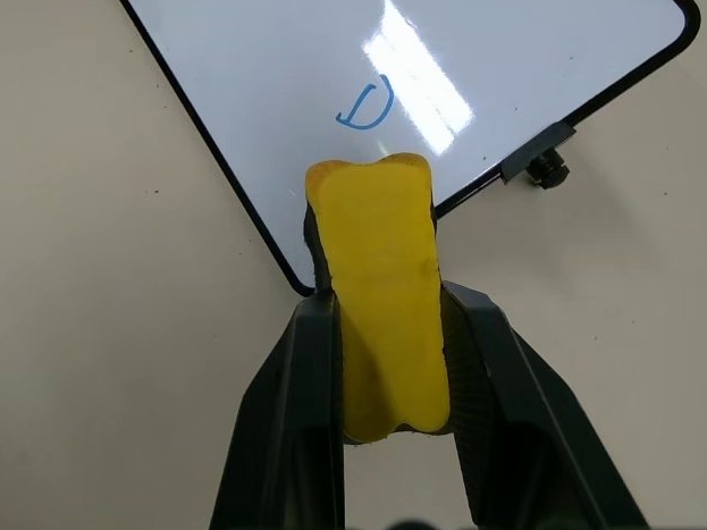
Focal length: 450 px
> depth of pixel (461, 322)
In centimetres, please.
7.8 cm.
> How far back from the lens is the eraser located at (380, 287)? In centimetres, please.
8.8 cm.
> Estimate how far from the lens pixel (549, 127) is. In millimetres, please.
187 mm.
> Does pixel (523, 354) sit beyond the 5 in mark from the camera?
No.
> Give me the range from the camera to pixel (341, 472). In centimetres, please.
6.6 cm.
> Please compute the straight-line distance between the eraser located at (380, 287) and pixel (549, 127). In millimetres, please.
140 mm.
